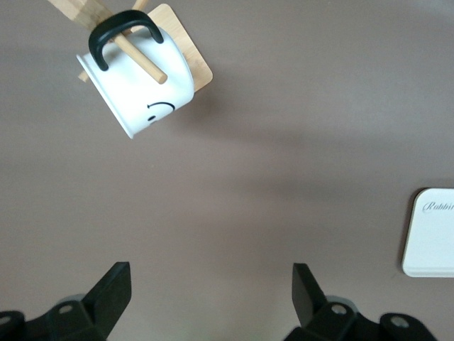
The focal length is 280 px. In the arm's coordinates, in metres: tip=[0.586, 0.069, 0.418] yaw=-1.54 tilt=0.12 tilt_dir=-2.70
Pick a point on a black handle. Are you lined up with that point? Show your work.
Black handle: at (120, 21)
Spot straight below the gripper: (215, 164)
Gap right in the picture ≈ -0.072 m
Gap up in the picture ≈ 0.173 m
Picture right, in the arm's axes = (cos(yaw), sin(yaw)) = (cos(-1.54), sin(-1.54)) = (0.031, -1.000)
Picture up, in the arm's axes = (-sin(yaw), cos(yaw)) = (1.000, 0.031)
Move = gap right × picture right + gap up × picture up = -0.072 × (0.031, -1.000) + 0.173 × (1.000, 0.031) = (0.171, 0.077) m
New position = tip + move = (0.586, 0.069) + (0.171, 0.077) = (0.757, 0.146) m
Distance to move = √(0.171² + 0.077²) = 0.188 m
Lined up (within 0.02 m)? 0.188 ≥ 0.02, so no
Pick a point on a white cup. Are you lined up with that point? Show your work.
White cup: at (139, 101)
Spot straight below the gripper: (215, 164)
Gap right in the picture ≈ -0.071 m
Gap up in the picture ≈ 0.112 m
Picture right, in the arm's axes = (cos(yaw), sin(yaw)) = (cos(-1.54), sin(-1.54)) = (0.031, -1.000)
Picture up, in the arm's axes = (-sin(yaw), cos(yaw)) = (1.000, 0.031)
Move = gap right × picture right + gap up × picture up = -0.071 × (0.031, -1.000) + 0.112 × (1.000, 0.031) = (0.110, 0.074) m
New position = tip + move = (0.586, 0.069) + (0.110, 0.074) = (0.696, 0.143) m
Distance to move = √(0.110² + 0.074²) = 0.133 m
Lined up (within 0.02 m)? 0.133 ≥ 0.02, so no
